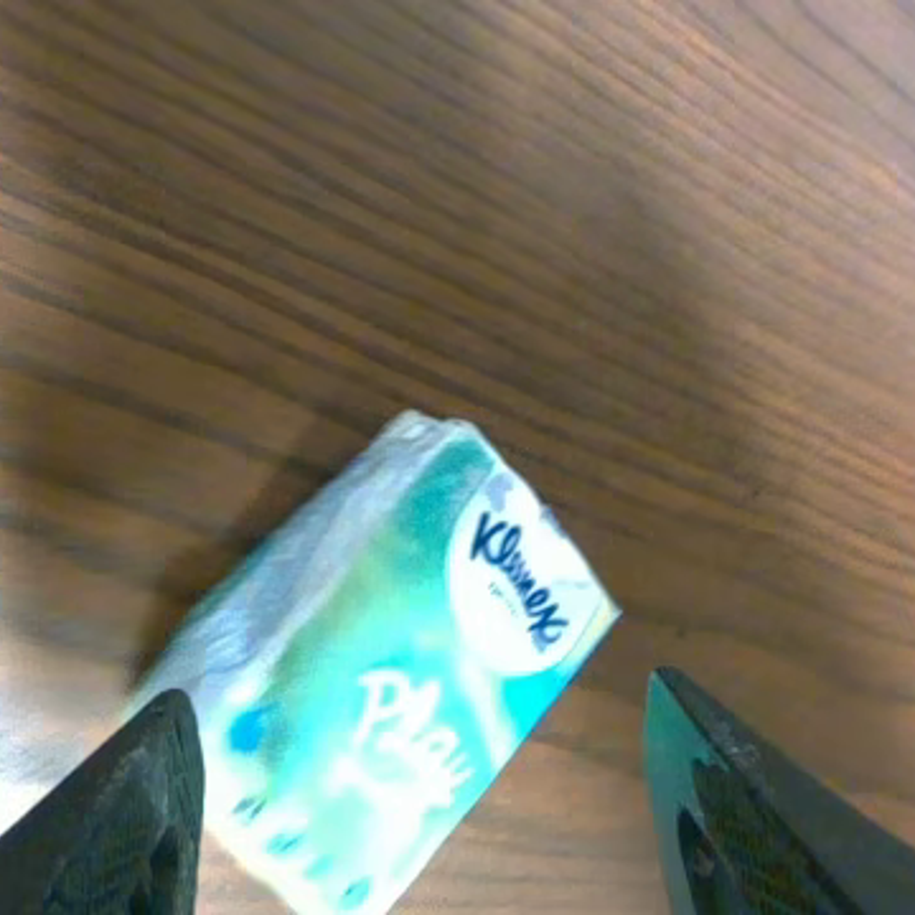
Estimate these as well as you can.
How far into the scene is the tissue pack, counting from the camera? No need to be exact.

12 centimetres.

